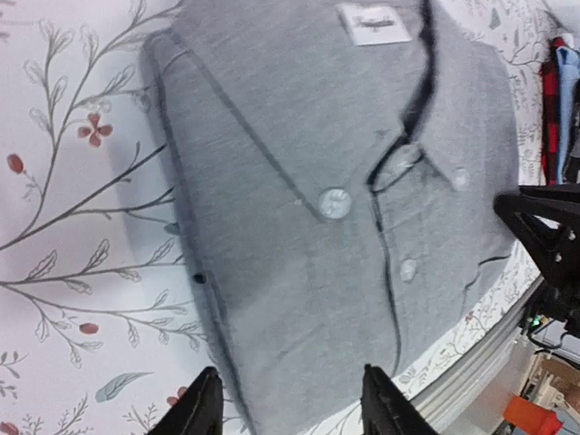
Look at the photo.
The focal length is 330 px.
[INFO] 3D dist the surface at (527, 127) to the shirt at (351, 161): 0.305 m.
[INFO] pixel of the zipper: No zipper visible.
